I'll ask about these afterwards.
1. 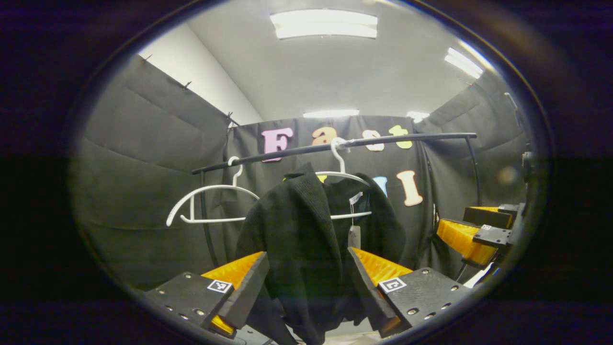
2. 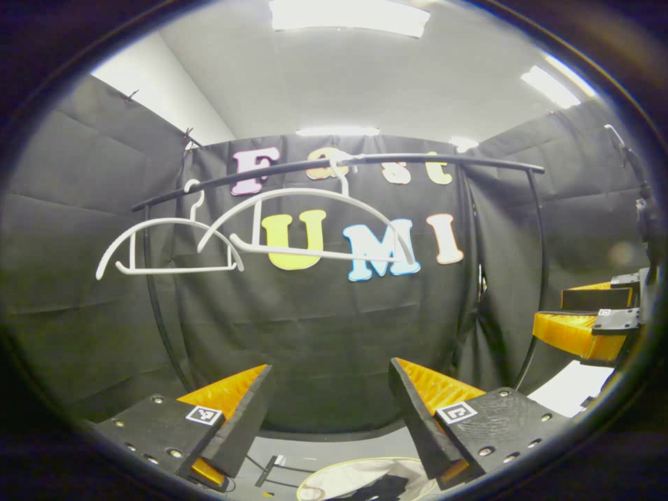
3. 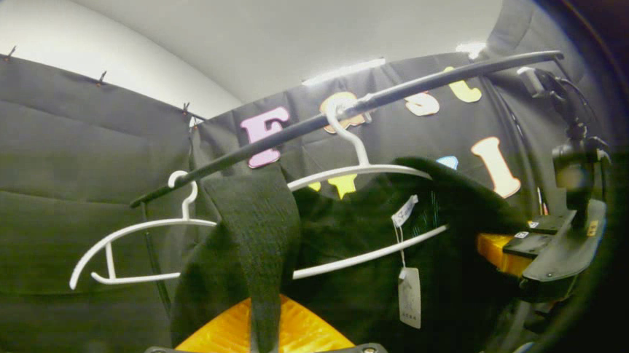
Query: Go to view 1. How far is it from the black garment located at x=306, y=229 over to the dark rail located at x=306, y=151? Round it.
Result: Roughly 0.23 metres.
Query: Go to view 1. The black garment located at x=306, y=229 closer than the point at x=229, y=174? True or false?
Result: True
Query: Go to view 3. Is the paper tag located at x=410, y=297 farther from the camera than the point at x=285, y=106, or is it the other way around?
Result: The point at x=285, y=106 lies farther out.
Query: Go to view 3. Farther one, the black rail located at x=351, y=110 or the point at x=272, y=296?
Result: the black rail located at x=351, y=110
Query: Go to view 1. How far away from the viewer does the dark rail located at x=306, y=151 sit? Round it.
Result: It's 0.37 metres away.
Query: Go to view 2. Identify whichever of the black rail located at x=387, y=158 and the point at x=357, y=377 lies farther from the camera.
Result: My answer is the point at x=357, y=377.
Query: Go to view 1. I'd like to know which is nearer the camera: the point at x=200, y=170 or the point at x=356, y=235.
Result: The point at x=356, y=235 sits closer.
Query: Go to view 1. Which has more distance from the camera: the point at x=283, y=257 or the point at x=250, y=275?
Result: The point at x=283, y=257, I'd say.
